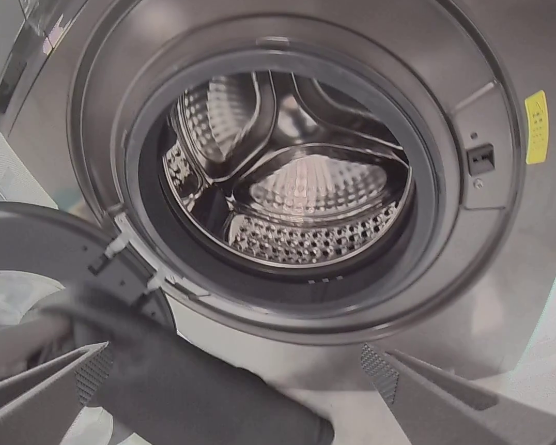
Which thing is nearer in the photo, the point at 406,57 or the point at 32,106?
the point at 406,57

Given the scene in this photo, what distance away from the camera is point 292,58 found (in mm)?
162

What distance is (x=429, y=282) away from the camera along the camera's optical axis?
0.28 metres

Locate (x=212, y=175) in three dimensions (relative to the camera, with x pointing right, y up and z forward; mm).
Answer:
(-147, 108, 593)

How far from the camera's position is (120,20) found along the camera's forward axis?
153mm

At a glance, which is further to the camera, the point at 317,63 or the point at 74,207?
the point at 74,207

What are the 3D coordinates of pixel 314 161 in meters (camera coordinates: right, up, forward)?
(0.073, 0.119, 0.525)

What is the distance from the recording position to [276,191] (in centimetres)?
58.9

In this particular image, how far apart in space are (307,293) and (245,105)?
0.35 meters

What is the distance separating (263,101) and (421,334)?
440 millimetres

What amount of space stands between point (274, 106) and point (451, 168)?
34.1cm

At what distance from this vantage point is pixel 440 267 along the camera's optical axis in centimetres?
26.0

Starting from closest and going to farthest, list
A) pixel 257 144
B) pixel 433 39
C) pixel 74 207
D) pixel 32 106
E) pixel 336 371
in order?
pixel 433 39 → pixel 32 106 → pixel 74 207 → pixel 336 371 → pixel 257 144

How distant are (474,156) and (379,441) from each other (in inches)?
19.75

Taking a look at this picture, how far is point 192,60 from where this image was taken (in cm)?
17.3

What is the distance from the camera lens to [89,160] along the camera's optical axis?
253 millimetres

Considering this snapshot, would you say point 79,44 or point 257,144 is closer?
point 79,44

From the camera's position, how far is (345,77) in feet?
0.54

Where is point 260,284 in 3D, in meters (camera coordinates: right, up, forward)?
(-0.025, -0.090, 0.386)

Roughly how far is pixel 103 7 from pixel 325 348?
1.580 feet

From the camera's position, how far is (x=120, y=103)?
206 mm

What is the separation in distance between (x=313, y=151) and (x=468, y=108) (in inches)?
13.98

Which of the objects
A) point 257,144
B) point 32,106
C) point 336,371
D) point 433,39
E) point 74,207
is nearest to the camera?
point 433,39
